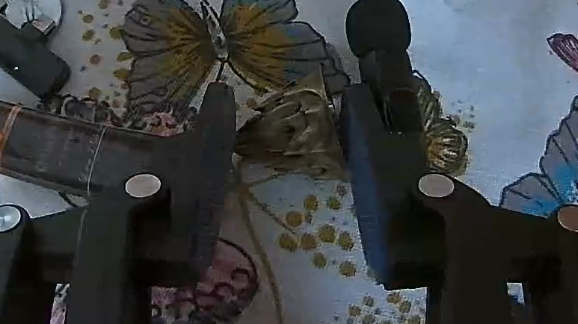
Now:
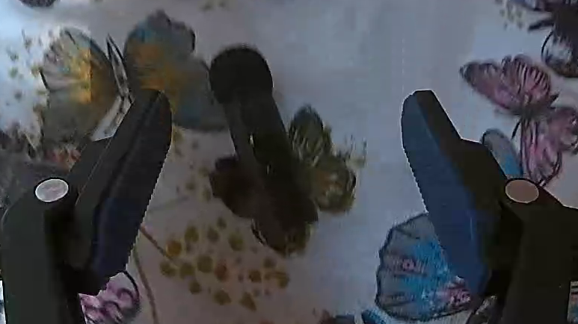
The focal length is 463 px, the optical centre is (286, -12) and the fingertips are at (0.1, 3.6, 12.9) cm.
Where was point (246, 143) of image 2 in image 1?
[374, 105]
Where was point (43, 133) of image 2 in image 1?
[129, 100]
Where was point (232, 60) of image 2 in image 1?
[375, 6]
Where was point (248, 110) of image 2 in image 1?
[388, 64]
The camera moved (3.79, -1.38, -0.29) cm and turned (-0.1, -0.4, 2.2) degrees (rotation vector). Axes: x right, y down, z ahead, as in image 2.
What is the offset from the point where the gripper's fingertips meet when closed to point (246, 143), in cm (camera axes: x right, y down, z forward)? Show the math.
In image 1: (374, 105)
Lens distortion: small
Corrected for the turn = (374, 105) rotated by (0.1, 0.4, -2.2) degrees = (382, 101)
Disparity in x = 382 - 246 = 136 px
Pixels from centre = 382 - 286 = 96 px
Depth = (focal length · move right - pixels from centre · move ahead) / disparity = (463 · 3.79 - 96 · (-0.29)) / 136 = (1754.77 - (-27.84)) / 136 = 1782.61 / 136 = 13.1 cm
Right of the camera ≈ -1.2 cm
Down from the camera ≈ 4.6 cm
Offset = (right, down, depth) - fingertips = (-1.2, 4.6, 13.1) - (0.1, 3.6, 12.9) = (-1.3, 1.0, 0.2) cm
Between the fingers? yes
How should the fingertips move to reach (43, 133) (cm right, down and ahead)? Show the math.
In image 1: (129, 100)
Lens distortion: too large to triangulate
Estimated depth ≈ 13.9 cm
Right of the camera ≈ -8.4 cm
Down from the camera ≈ 5.0 cm
Offset = (right, down, depth) - fingertips = (-8.4, 5.0, 13.9) - (0.1, 3.6, 12.9) = (-8.5, 1.4, 1.0) cm
Between the fingers? no
